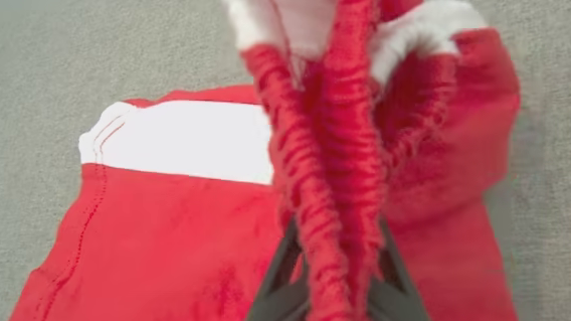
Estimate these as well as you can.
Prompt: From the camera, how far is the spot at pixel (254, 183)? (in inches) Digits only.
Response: 7.7

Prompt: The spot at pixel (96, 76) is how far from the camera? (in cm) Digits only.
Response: 31.8

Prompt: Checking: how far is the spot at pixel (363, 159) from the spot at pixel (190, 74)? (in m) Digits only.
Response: 0.198

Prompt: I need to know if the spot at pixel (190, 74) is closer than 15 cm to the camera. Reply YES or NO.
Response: NO

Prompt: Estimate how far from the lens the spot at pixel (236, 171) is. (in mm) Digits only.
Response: 205

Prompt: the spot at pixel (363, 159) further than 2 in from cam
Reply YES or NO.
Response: YES

